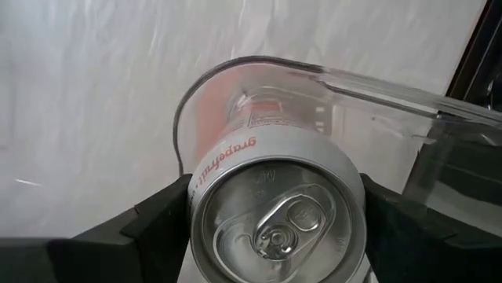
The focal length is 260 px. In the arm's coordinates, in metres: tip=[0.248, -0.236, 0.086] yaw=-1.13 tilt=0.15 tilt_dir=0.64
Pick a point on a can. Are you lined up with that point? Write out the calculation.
Can: at (278, 226)
Where the gripper would land: (276, 188)
Gap right in the image: about -0.001 m
Gap up in the image: about -0.002 m
Image right, in the arm's axes = (cos(yaw), sin(yaw)) = (cos(-1.13), sin(-1.13)) = (0.427, -0.904)
Image up, in the arm's axes = (-sin(yaw), cos(yaw)) = (0.904, 0.427)
Move = gap right * image right + gap up * image up = -0.001 * (0.427, -0.904) + (-0.002) * (0.904, 0.427) = (-0.002, 0.000) m
Goal = tip + move = (0.248, -0.236) + (-0.002, 0.000) = (0.246, -0.236) m
Length of the move = sqrt((-0.002)^2 + 0.000^2) = 0.002 m
Lined up (within 0.02 m)? 0.002 < 0.02, so yes
